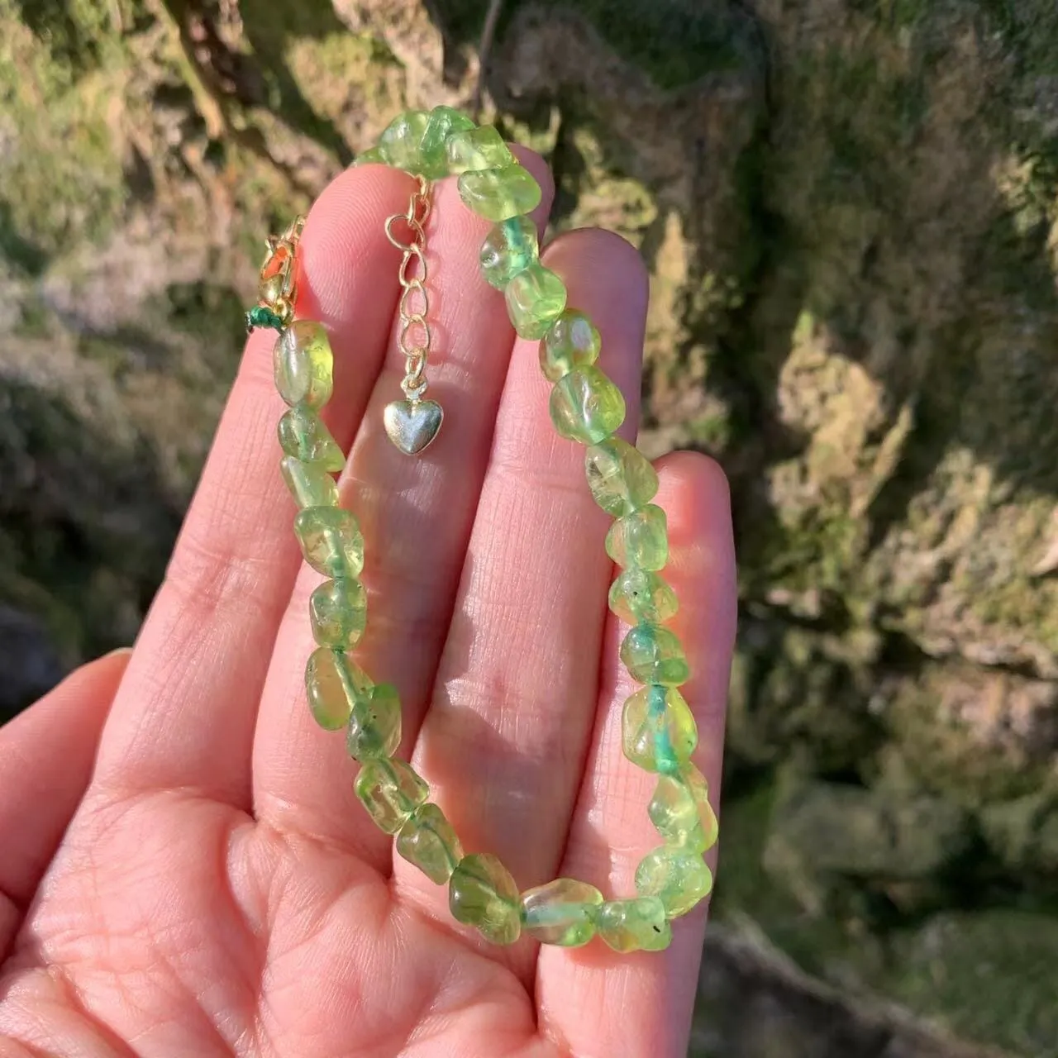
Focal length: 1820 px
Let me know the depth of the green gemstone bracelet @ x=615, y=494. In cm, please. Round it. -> 18 cm
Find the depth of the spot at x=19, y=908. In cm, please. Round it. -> 18 cm
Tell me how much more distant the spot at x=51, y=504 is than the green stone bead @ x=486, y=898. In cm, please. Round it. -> 7 cm
